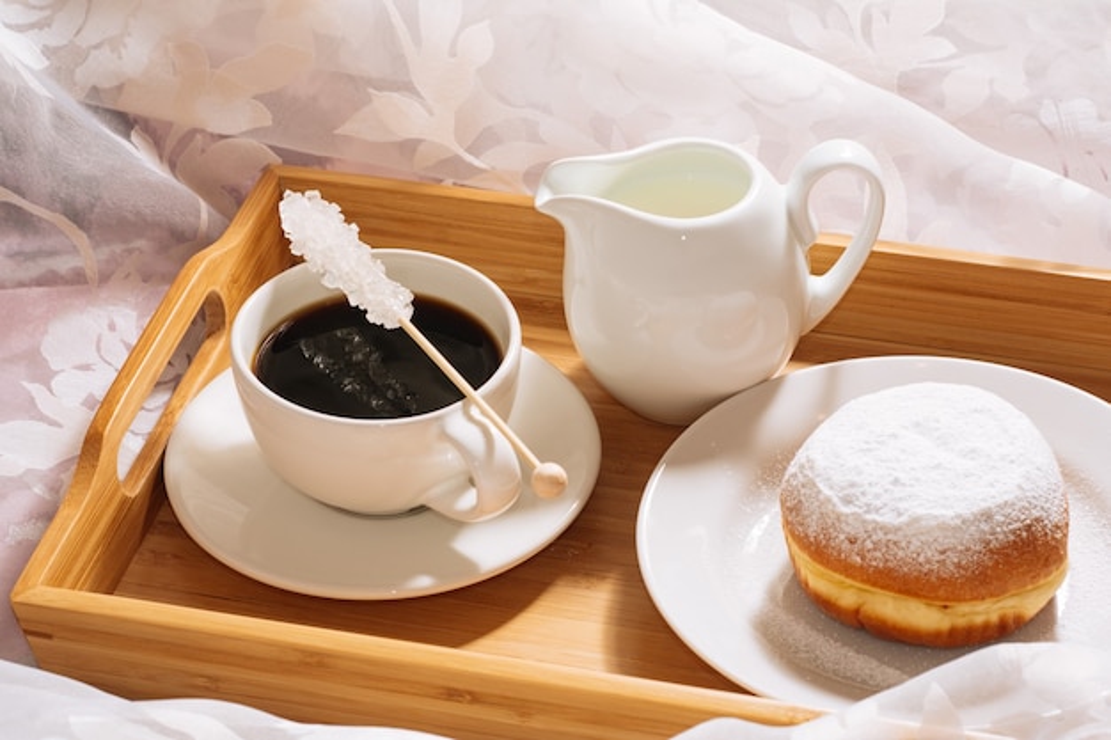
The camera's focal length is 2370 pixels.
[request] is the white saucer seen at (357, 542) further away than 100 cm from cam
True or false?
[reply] False
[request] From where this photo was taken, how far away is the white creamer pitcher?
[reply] 80.8 cm
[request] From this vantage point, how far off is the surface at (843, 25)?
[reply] 92.1 cm
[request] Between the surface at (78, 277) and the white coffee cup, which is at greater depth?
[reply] The surface at (78, 277)
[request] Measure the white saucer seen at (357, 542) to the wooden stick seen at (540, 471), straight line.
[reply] 6.9 cm
